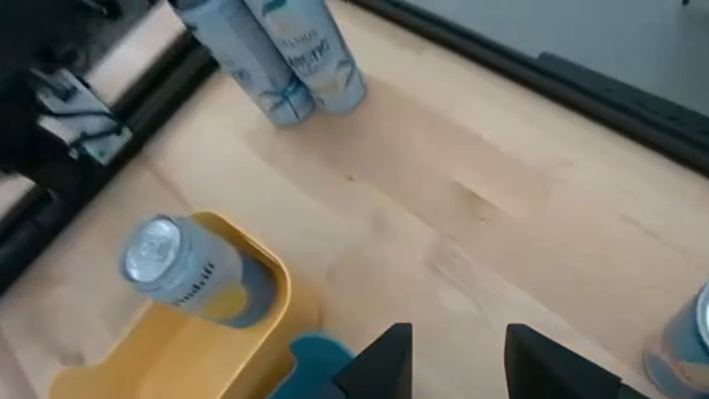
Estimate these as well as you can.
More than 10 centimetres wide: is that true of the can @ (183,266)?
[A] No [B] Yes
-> A
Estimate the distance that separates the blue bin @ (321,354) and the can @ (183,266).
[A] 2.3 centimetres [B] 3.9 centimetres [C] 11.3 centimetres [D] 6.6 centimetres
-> C
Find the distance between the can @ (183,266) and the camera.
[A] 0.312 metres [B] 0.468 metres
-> A
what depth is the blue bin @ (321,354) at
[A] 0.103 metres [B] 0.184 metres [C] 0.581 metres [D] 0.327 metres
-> D
